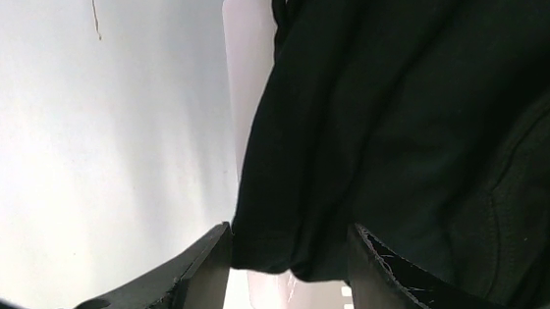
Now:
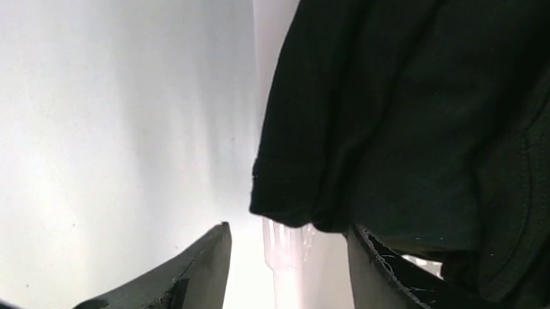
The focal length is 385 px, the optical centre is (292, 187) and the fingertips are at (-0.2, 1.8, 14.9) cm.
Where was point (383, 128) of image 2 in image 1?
[355, 186]
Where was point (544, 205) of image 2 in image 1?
[512, 258]
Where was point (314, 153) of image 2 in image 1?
[290, 211]
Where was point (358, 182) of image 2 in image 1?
[333, 237]
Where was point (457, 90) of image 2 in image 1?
[425, 151]
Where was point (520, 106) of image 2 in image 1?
[485, 167]
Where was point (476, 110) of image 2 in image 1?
[445, 168]
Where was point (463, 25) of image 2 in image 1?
[428, 92]
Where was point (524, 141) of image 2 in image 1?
[491, 199]
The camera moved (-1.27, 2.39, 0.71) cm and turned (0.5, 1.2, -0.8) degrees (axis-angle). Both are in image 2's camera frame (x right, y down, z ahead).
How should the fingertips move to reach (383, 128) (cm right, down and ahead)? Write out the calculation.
Match in image 1: (355, 186)
Lens distortion: small
Without the rotation = (355, 186) rotated by (-0.5, -1.2, 0.8) degrees = (347, 190)
Parallax in y = 190 - 128 = 62 px
Pixels from centre = 190 - 187 = 3 px
Depth = (focal length × move down - pixels from centre × move ahead) / parallax = (385 × 2.39 - 3 × 0.71) / 62 = (920.15 - 2.13) / 62 = 918.02 / 62 = 14.8 cm
Right of the camera = (x - centre x) × depth / focal length = (383 - 292) × 14.8 / 385 = 3.5 cm
Down from the camera = (y - centre y) × depth / focal length = (128 - 187) × 14.8 / 385 = -2.3 cm
Offset = (right, down, depth) - fingertips = (3.5, -2.3, 14.8) - (-0.2, 1.8, 14.9) = (3.7, -4.1, -0.1) cm
Between the fingers? no
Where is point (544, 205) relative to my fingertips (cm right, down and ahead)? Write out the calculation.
Match in image 1: (512, 258)
Lens distortion: small
Without the rotation = (512, 258) rotated by (-0.5, -1.2, 0.8) degrees = (501, 264)
Parallax in y = 264 - 205 = 59 px
Pixels from centre = 264 - 187 = 77 px
Depth = (focal length × move down - pixels from centre × move ahead) / parallax = (385 × 2.39 - 77 × 0.71) / 59 = (920.15 - 54.67) / 59 = 865.48 / 59 = 14.7 cm
Right of the camera ≈ 9.8 cm
Down from the camera ≈ 0.7 cm
Offset = (right, down, depth) - fingertips = (9.8, 0.7, 14.7) - (-0.2, 1.8, 14.9) = (10.0, -1.1, -0.2) cm
Between the fingers? no
